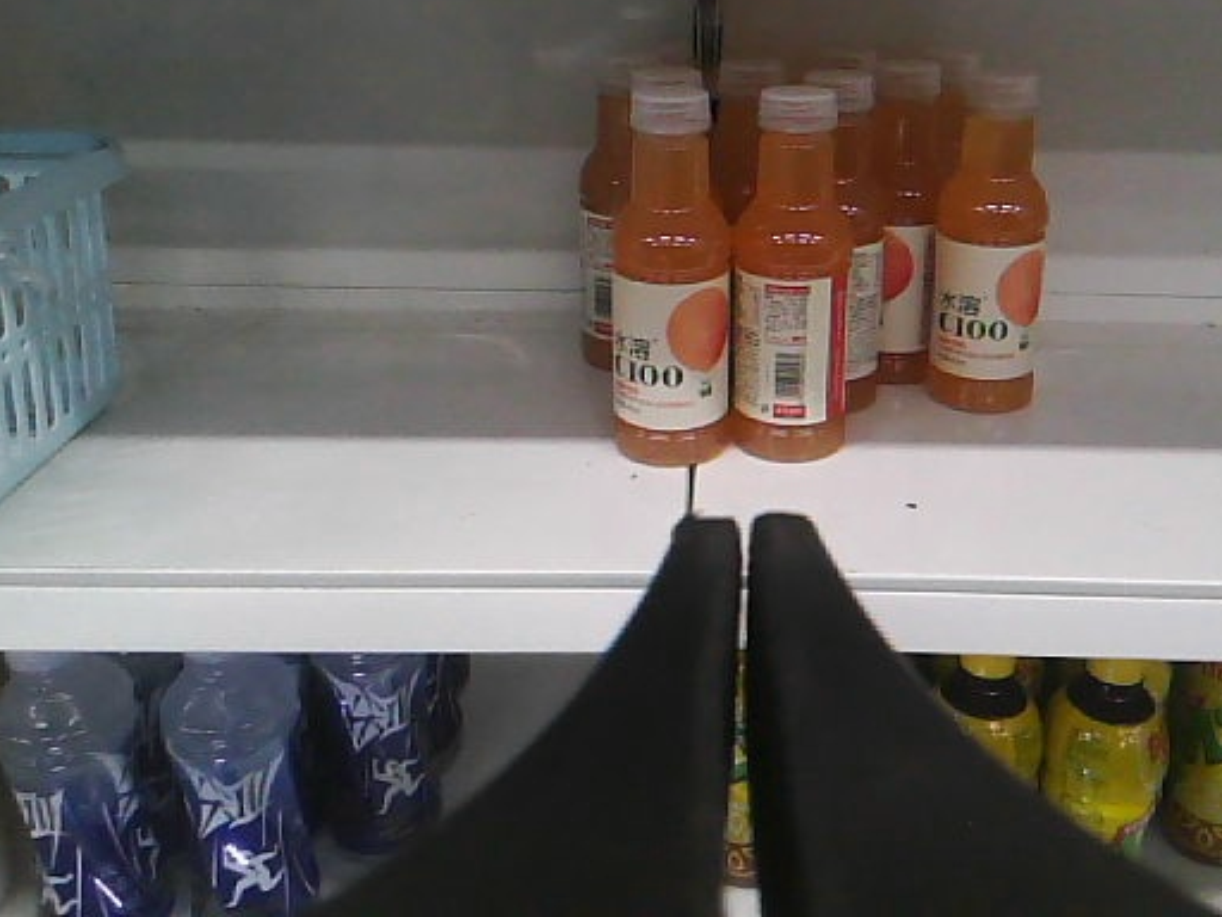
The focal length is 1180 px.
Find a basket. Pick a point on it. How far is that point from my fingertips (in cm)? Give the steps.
Where the fingertips would meet: at (739, 604), depth: about 12.0 cm
Basket: at (51, 368), depth: about 61.0 cm
Ahead = object depth - fingertip depth = 61.0 - 12.0 = 49.0 cm
Right of the fingertips: about -35.0 cm
Down from the fingertips: about 0.0 cm
Total distance = sqrt(ahead^2 + right^2 + down^2) = sqrt(49.0^2 + (-35.0)^2 + 0.0^2) = 60.2 cm
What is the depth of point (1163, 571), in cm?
54.5
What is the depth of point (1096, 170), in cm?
82.3
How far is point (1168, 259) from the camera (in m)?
0.841
